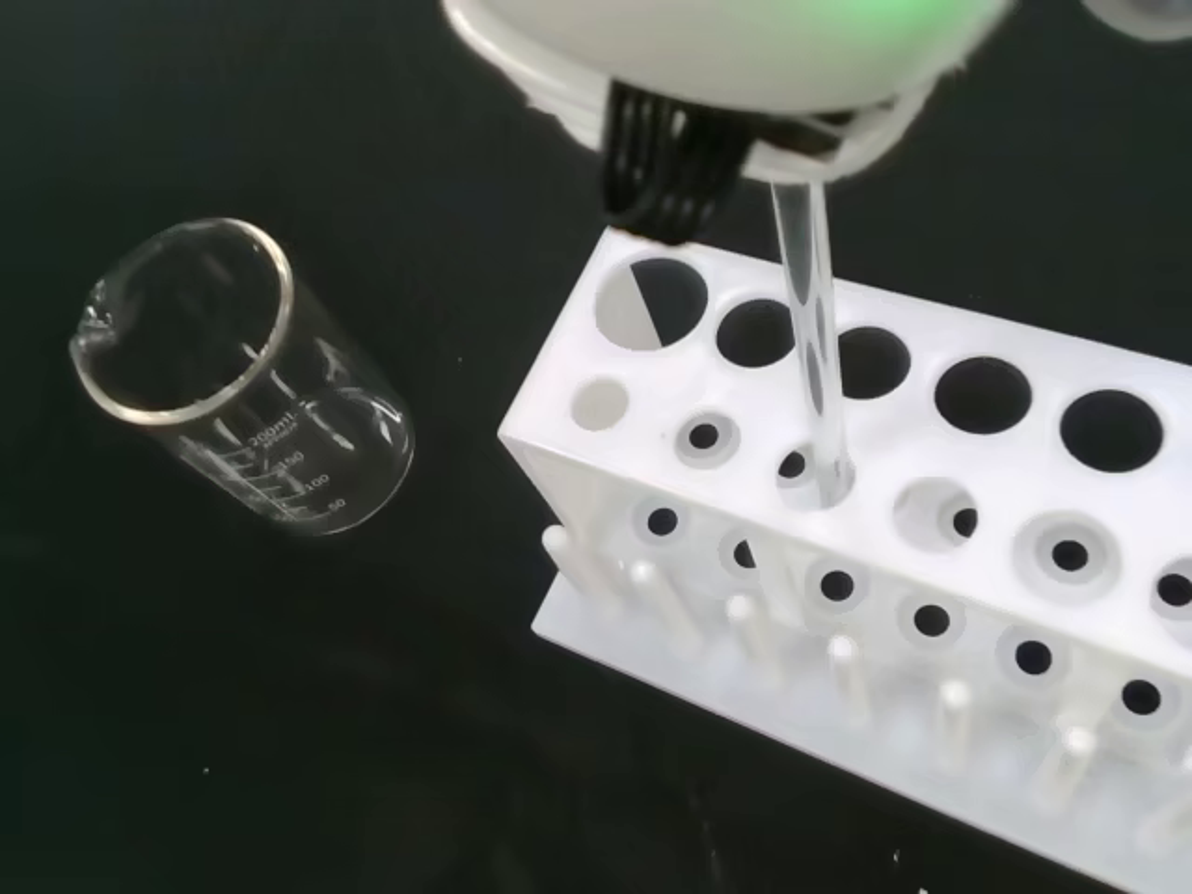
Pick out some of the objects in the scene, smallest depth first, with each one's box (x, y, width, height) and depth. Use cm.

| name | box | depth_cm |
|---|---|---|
| white test tube rack | [501, 233, 691, 661] | 32.9 |
| clear glass beaker | [71, 218, 342, 317] | 37.8 |

